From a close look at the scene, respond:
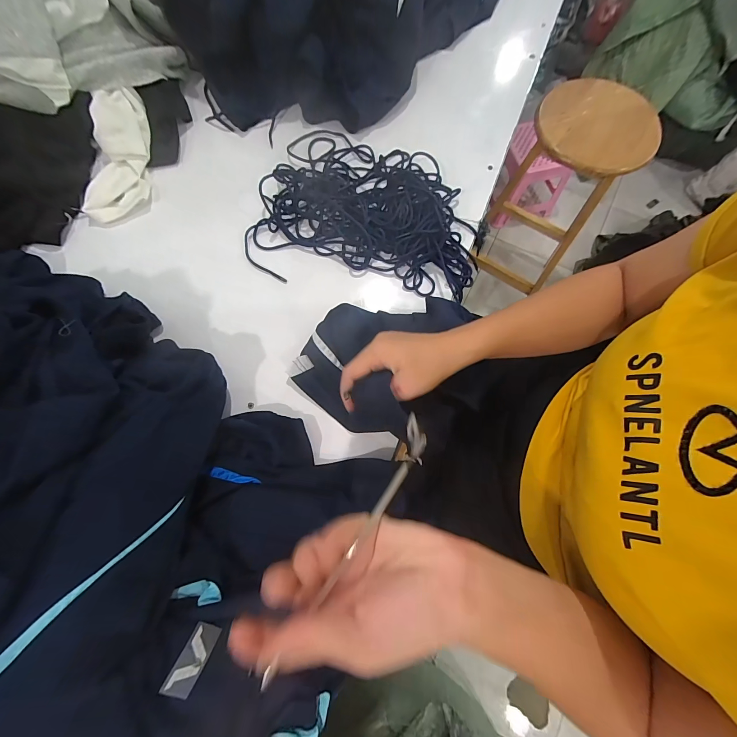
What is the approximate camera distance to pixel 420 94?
722 mm

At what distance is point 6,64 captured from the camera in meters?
0.441

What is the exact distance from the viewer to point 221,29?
0.520m

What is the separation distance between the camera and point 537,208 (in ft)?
4.659

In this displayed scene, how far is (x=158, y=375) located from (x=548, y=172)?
1464 mm

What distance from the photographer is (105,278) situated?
1.721ft

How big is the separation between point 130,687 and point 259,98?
0.822 meters

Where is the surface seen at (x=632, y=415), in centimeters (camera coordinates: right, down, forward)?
(17.8, 3.2, 21.8)

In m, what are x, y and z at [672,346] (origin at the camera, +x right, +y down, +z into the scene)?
(0.199, -0.015, 0.211)

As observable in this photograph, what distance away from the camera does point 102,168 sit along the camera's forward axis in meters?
0.568

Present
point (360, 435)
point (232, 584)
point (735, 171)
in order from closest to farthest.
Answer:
point (232, 584) < point (360, 435) < point (735, 171)

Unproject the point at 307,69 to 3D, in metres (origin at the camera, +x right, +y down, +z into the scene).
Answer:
(-0.103, -0.505, 0.546)

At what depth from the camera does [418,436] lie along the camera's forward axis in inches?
8.38

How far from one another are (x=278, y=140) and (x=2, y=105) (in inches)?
15.74

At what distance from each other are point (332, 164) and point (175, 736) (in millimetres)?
741

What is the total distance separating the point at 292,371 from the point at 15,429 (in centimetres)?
27.3

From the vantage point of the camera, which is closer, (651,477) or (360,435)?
(651,477)

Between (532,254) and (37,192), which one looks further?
(532,254)

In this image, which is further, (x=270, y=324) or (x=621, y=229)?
(x=621, y=229)

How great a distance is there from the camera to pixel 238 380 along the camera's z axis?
1.566 feet

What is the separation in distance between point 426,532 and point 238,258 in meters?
0.488

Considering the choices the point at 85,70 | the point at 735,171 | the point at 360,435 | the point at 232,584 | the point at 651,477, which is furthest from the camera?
the point at 735,171

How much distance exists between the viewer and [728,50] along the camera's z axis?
1.126 m
